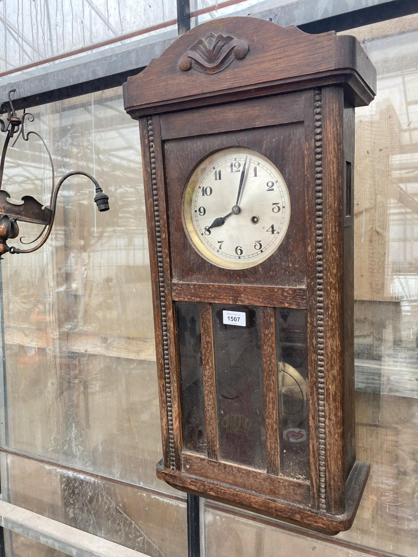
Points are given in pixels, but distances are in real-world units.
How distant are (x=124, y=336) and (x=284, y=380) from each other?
76 cm

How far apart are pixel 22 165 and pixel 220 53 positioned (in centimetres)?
109

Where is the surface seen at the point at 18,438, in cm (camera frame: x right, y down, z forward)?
(-75, 63, 172)

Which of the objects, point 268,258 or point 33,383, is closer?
point 268,258

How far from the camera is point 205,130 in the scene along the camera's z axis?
32.1 inches

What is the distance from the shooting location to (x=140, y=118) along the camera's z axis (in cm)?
88

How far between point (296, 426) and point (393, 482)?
46 centimetres

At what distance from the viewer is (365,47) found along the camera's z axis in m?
1.02

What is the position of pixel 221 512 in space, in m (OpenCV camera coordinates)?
(0.04, 0.70, 1.31)

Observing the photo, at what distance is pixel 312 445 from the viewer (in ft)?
2.64

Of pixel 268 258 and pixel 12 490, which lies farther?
pixel 12 490

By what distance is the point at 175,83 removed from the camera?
0.81 m

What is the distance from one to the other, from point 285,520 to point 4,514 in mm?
1288

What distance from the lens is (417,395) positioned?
1051mm

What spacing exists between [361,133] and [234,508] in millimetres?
1090

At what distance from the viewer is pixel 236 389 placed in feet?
2.84

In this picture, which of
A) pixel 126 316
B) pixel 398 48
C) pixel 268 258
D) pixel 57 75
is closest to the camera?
pixel 268 258

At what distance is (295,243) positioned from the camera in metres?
0.77

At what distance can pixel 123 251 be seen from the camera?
142cm

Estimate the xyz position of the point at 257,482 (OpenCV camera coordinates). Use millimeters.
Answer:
(96, 403, 866)

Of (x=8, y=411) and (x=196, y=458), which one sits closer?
(x=196, y=458)

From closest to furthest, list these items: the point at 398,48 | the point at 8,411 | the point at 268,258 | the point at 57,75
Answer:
the point at 268,258 < the point at 398,48 < the point at 57,75 < the point at 8,411

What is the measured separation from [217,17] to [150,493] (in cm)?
147
